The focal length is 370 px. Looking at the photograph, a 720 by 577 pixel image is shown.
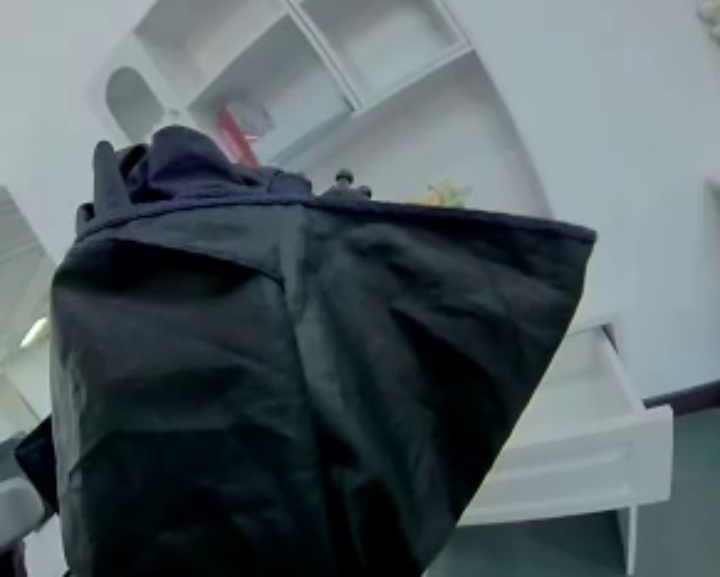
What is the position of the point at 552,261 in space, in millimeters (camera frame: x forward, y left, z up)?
(90, -45, 8)

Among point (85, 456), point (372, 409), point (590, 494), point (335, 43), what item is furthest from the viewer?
point (335, 43)

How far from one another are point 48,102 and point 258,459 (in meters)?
2.126

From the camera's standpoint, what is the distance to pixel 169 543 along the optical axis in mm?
56

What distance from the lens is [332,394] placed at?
0.076m

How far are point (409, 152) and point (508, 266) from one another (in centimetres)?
115.7

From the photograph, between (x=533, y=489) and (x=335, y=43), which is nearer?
(x=533, y=489)

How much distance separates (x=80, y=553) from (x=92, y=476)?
1.9cm

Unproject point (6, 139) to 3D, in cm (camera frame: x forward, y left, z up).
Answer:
(149.8, 180.7, 95.6)

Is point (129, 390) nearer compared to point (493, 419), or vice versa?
point (129, 390)

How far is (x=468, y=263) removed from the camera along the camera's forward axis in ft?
0.289

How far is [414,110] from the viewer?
44.27 inches

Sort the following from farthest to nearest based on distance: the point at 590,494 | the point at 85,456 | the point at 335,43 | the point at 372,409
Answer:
1. the point at 335,43
2. the point at 590,494
3. the point at 372,409
4. the point at 85,456

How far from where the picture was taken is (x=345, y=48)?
1.109 m

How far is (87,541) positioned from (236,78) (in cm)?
124.6

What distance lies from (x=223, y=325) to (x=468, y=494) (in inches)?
2.71

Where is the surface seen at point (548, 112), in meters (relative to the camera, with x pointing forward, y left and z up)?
(0.860, -0.433, 0.409)

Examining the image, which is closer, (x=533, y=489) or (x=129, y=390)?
(x=129, y=390)

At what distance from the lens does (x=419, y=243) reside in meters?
0.088

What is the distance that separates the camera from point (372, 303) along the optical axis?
3.33 inches

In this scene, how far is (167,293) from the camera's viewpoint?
0.071 meters

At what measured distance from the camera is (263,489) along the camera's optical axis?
0.214 feet

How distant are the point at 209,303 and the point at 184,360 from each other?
13 mm
